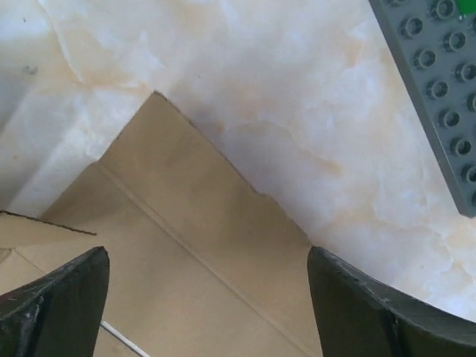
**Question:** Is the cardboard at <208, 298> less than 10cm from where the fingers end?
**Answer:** Yes.

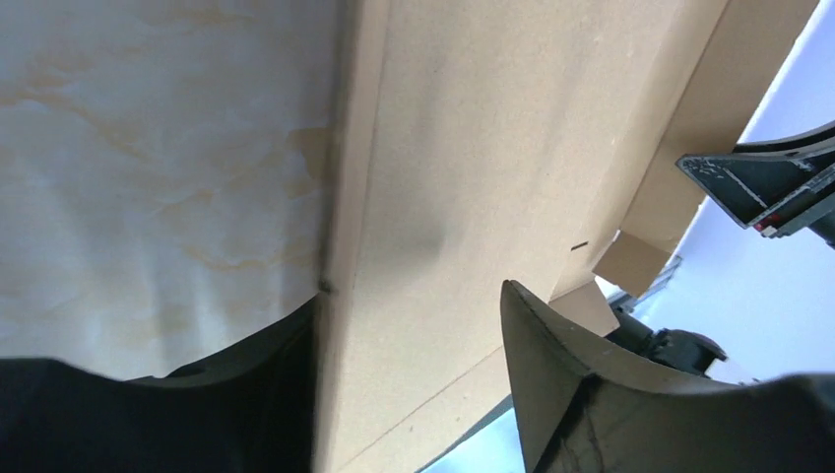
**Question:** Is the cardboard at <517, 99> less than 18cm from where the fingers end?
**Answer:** Yes.

